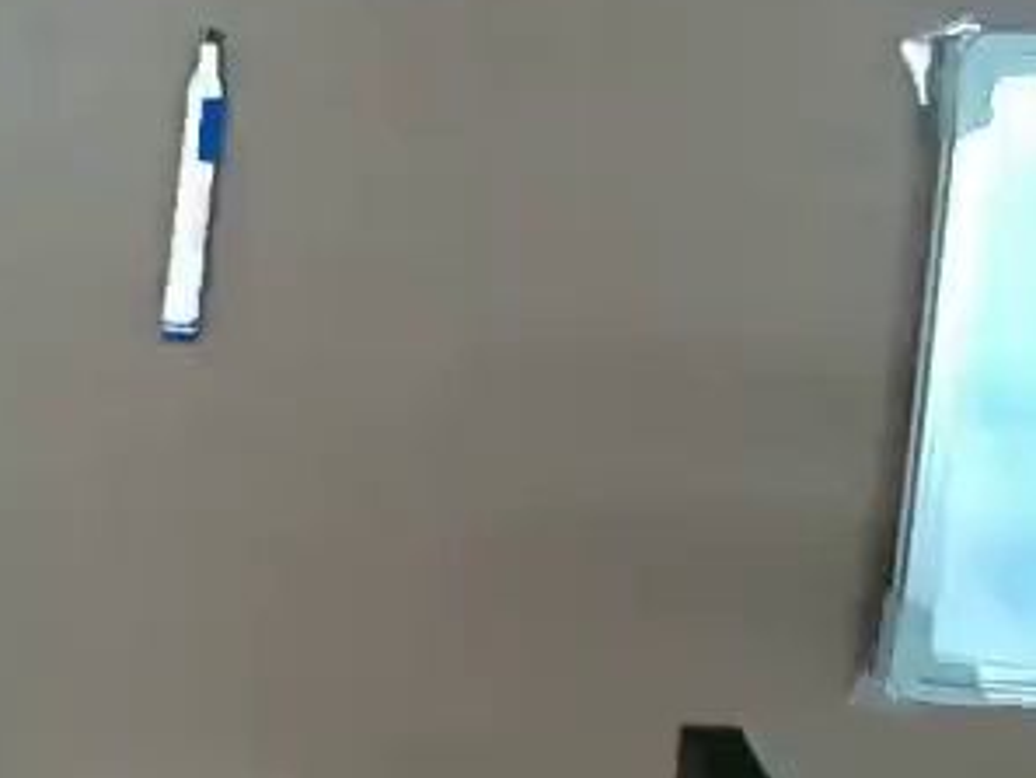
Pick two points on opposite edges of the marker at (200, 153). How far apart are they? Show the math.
Physical size: about 13.7 cm
Endpoints: (179, 341), (214, 29)
Size in pixels = sqrt((214 - 179)^2 + (341 - 29)^2) = 314 px
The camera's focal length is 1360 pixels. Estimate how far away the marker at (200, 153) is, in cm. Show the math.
Distance from the camera = focal length * physical size / size in pixels = 1360 * 13.7 / 314 = 59.3 cm
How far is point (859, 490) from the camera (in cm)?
60.5
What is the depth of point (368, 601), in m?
0.61
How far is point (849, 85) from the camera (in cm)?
59.0
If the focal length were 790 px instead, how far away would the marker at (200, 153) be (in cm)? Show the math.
Distance from the camera = focal length * physical size / size in pixels = 790 * 13.7 / 314 = 34.5 cm
